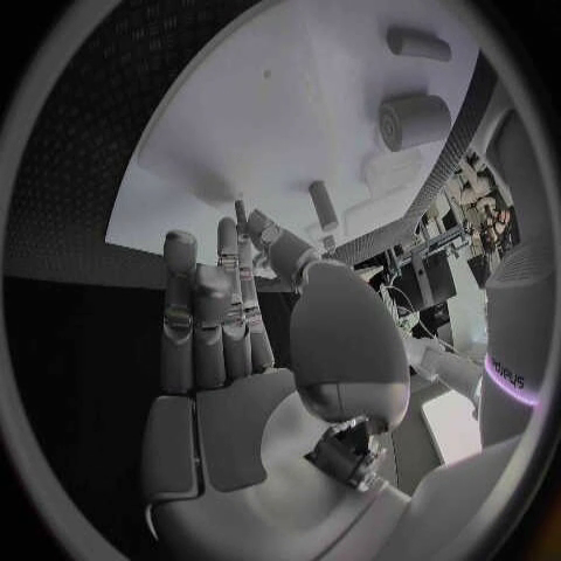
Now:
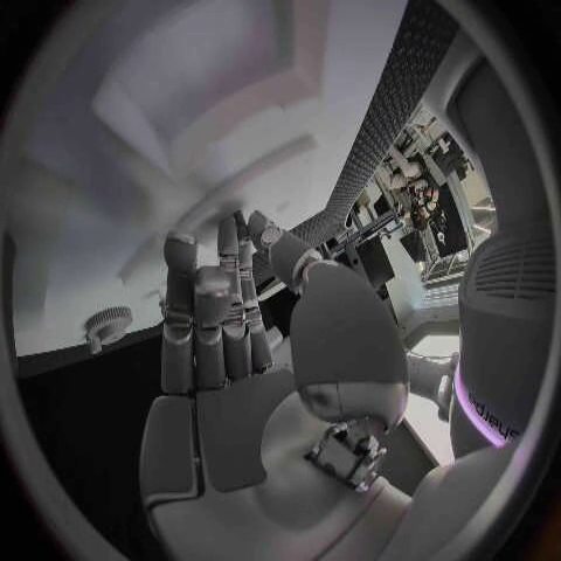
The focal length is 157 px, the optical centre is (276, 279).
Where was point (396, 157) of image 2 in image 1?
[466, 170]
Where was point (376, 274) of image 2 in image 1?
[440, 289]
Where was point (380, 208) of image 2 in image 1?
[447, 223]
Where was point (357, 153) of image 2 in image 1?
[425, 187]
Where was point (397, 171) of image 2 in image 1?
[467, 185]
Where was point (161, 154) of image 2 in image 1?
[363, 186]
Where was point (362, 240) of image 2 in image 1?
[429, 252]
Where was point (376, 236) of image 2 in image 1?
[443, 251]
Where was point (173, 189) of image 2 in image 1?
[357, 198]
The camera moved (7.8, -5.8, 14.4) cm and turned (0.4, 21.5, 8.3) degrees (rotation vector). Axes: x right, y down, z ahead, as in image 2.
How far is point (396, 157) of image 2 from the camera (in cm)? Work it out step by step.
Match in image 1: (466, 170)
Lens distortion: too large to triangulate
Depth by eye ≈ 143.8 cm
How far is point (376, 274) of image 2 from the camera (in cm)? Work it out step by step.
Match in image 1: (440, 289)
Lens distortion: too large to triangulate
Depth by eye ≈ 107.7 cm
